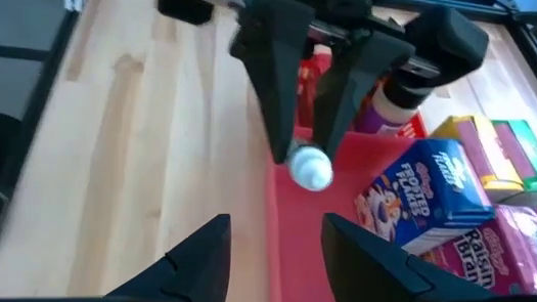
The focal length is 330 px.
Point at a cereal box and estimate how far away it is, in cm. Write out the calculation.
Location: (422, 205)
Edges: (398, 159), (441, 244)
Size in the image = √((441 - 398)² + (244 - 159)²) = 95 px
Physical size ≈ 8.0 cm
Depth = focal length × physical size / size in the image = 330 × 8.0 / 95 = 27.8 cm
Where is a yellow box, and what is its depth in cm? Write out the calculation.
Location: (471, 129)
Edges: (450, 116), (520, 191)
Size in the image = √((520 - 450)² + (191 - 116)²) = 103 px
Physical size ≈ 8.1 cm
Depth = focal length × physical size / size in the image = 330 × 8.1 / 103 = 26.0 cm
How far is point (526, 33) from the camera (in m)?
0.59
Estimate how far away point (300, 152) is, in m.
0.15
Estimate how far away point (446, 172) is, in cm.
25.3
